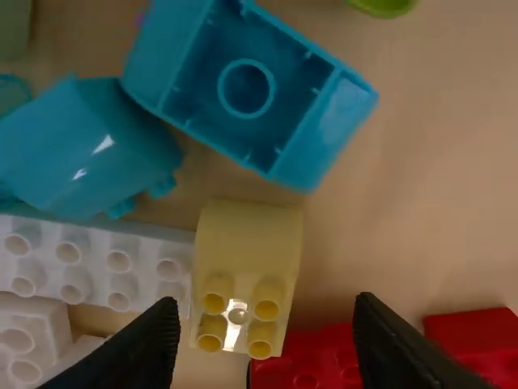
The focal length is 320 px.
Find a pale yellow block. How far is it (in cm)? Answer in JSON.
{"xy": [247, 256], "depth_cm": 9.1}
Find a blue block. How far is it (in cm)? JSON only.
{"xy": [247, 88], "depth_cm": 7.4}
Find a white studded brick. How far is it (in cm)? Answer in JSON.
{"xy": [77, 256], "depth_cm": 10.2}
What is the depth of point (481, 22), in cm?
8.6
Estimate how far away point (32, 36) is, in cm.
9.0
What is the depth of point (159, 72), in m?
0.072
